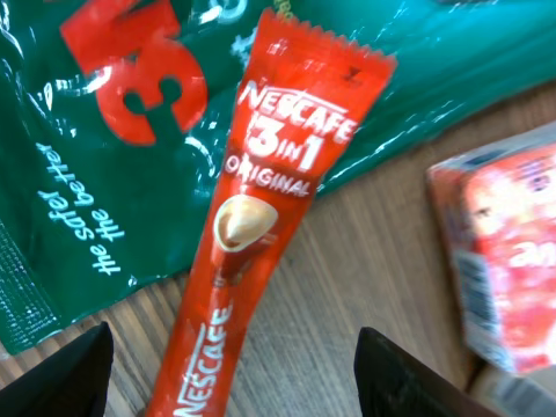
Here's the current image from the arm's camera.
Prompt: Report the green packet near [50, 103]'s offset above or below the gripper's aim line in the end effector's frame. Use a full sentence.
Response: For the arm to point straight at the green packet near [50, 103], its up/down shift in the gripper's frame is 5.5cm up.

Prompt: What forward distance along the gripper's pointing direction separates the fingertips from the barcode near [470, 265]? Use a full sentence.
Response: In the gripper's forward direction, the gap from the tips to the barcode near [470, 265] measures 3.2cm.

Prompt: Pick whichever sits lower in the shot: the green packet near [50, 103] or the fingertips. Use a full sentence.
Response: In the shot, the fingertips appear lower than the green packet near [50, 103].

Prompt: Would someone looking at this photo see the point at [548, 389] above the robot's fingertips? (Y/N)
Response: N.

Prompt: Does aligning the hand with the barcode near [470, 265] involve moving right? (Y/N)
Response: Y

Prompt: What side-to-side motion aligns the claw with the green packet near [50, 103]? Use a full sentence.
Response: I need to move sideways to line up with the green packet near [50, 103], and the move is 4.8cm left.

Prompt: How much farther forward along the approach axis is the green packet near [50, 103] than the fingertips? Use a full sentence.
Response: Along the gripper's pointing direction, the green packet near [50, 103] lies ahead of the fingertips by 2.9cm.

